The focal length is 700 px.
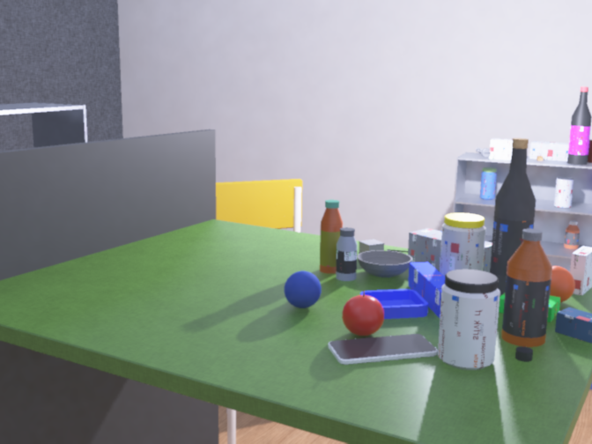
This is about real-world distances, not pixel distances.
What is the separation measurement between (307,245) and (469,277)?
733 millimetres

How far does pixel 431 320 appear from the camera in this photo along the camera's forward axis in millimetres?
1207

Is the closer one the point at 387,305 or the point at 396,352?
the point at 396,352

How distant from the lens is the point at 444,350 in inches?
40.15

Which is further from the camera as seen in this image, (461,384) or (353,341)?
(353,341)

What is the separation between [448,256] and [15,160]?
0.867 m

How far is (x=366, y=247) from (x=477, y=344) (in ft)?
1.935

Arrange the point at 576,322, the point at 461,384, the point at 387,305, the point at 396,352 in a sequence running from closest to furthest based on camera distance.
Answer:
the point at 461,384 → the point at 396,352 → the point at 576,322 → the point at 387,305

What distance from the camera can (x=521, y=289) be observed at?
1.079 meters

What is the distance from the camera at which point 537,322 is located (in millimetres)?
1085

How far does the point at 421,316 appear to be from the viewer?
1222 mm

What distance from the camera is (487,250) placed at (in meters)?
1.434

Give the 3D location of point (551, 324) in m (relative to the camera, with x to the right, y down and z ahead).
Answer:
(0.442, 0.177, 1.190)

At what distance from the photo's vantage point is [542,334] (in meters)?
1.095

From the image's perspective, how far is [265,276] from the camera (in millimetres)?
1453

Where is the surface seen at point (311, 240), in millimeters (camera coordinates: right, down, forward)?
(39, 45, 1757)

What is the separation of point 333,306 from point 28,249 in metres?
0.643

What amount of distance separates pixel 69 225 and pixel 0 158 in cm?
22.2

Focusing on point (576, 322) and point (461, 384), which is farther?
point (576, 322)

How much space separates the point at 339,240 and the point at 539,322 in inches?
18.24

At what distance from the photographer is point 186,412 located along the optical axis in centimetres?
198.0

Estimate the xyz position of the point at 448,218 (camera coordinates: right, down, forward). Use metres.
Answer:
(0.299, -0.008, 1.358)

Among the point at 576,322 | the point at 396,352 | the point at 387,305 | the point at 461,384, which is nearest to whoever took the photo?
the point at 461,384
